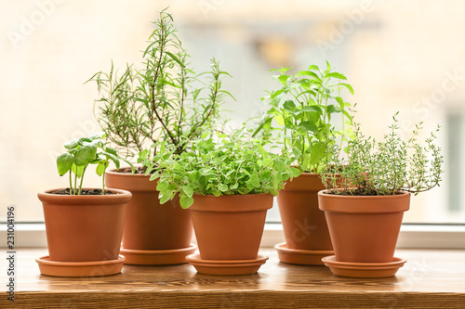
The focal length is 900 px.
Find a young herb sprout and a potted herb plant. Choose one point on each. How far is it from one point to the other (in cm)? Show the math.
Young herb sprout: pixel (86, 158), depth ~ 138.3 cm
Potted herb plant: pixel (153, 123), depth ~ 153.6 cm
Gap across the image ~ 10.6 cm
Depth gap = 153.6 - 138.3 = 15.3 cm
Distance = sqrt(gap across the image**2 + depth gap**2) = sqrt(10.6**2 + 15.3**2) = 18.6 cm
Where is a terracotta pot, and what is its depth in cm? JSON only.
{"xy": [364, 225], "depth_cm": 137.5}
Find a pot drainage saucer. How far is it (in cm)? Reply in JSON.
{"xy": [80, 267], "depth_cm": 138.4}
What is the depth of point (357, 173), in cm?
141.3
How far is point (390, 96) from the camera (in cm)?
174.1
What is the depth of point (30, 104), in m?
1.74
